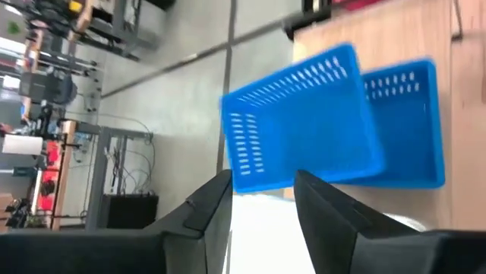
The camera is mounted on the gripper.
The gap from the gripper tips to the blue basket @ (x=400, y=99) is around 23.3 cm.
